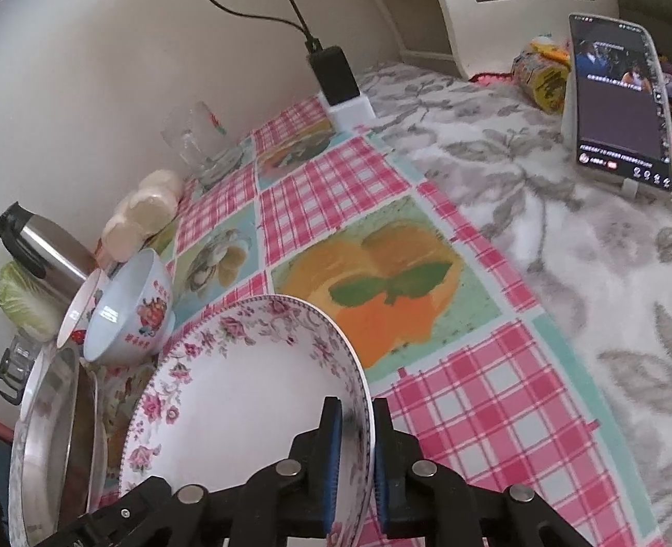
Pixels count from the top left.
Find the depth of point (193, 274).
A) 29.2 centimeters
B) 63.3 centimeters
A
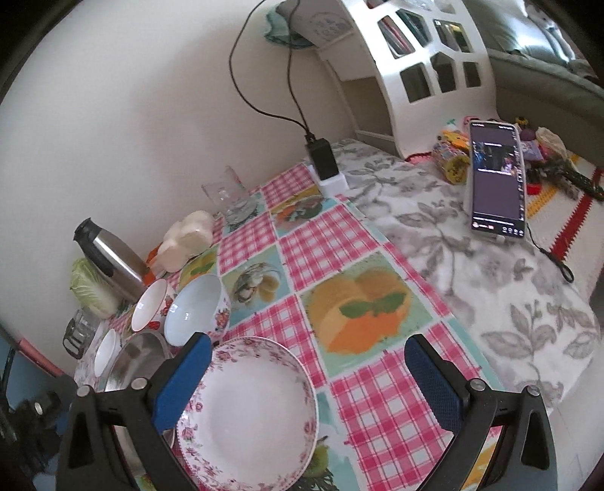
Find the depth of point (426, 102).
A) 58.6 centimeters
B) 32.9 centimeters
B
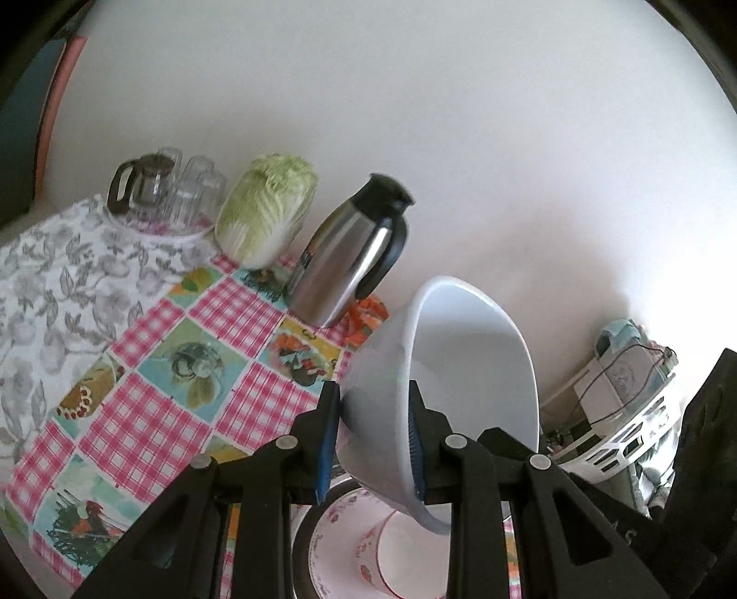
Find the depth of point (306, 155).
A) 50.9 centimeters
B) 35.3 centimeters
A
